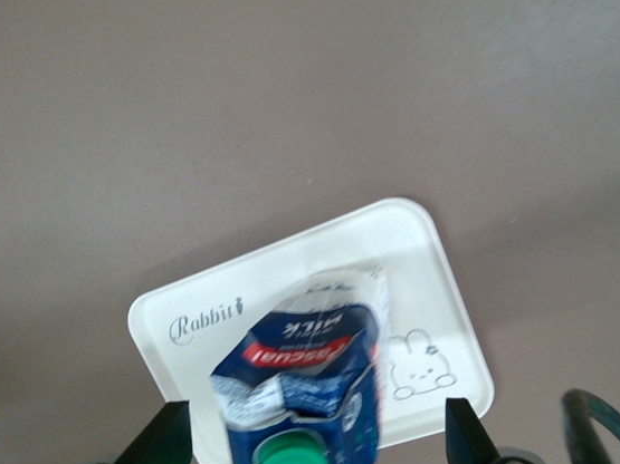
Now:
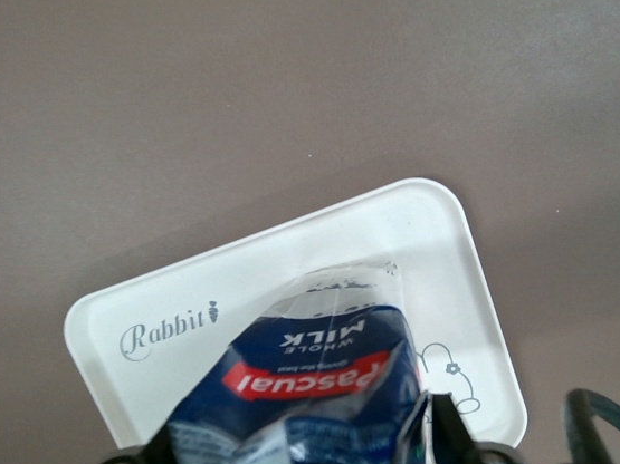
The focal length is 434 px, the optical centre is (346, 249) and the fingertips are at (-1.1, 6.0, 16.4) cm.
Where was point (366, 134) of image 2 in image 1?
[353, 163]
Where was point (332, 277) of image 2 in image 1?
[328, 279]
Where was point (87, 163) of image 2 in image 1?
[139, 193]
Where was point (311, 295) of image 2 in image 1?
[308, 295]
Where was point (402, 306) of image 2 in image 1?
[382, 301]
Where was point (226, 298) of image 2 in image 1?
[249, 295]
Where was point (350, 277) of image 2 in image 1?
[340, 279]
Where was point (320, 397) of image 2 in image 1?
[304, 365]
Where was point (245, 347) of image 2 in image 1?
[259, 333]
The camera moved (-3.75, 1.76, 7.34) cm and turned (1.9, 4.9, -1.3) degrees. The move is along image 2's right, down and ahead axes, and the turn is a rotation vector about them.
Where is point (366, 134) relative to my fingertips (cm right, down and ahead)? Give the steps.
Same point in image 1: (353, 163)
Lens distortion: small
Without the rotation = (353, 163) rotated by (-1.9, -4.9, 1.3) degrees = (318, 177)
Disparity in x = 318 - 366 = -48 px
Pixels from centre = 318 - 346 = -28 px
Depth = (focal length · move right - pixels from centre · move ahead) / disparity = (434 · (-3.75) - (-28) · 7.34) / (-48) = (-1627.5 - (-205.52)) / (-48) = -1421.98 / (-48) = 29.6 cm
Right of the camera = (x - centre x) · depth / focal length = (366 - 346) · 29.6 / 434 = 1.4 cm
Down from the camera = (y - centre y) · depth / focal length = (134 - 249) · 29.6 / 434 = -7.8 cm
From the fingertips = (right, down, depth) - fingertips = (1.4, -7.8, 29.6) - (-1.1, 6.0, 16.4) = (2.5, -13.8, 13.2) cm
Between the fingers? no
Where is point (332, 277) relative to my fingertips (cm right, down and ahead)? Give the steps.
Same point in image 1: (328, 279)
Lens distortion: small
Without the rotation = (328, 279) rotated by (-1.9, -4.9, 1.3) degrees = (290, 293)
Disparity in x = 290 - 332 = -42 px
Pixels from centre = 290 - 346 = -56 px
Depth = (focal length · move right - pixels from centre · move ahead) / disparity = (434 · (-3.75) - (-56) · 7.34) / (-42) = (-1627.5 - (-411.04)) / (-42) = -1216.46 / (-42) = 29.0 cm
Right of the camera = (x - centre x) · depth / focal length = (332 - 346) · 29.0 / 434 = -0.9 cm
Down from the camera = (y - centre y) · depth / focal length = (277 - 249) · 29.0 / 434 = 1.9 cm
From the fingertips = (right, down, depth) - fingertips = (-0.9, 1.9, 29.0) - (-1.1, 6.0, 16.4) = (0.2, -4.1, 12.6) cm
Between the fingers? no
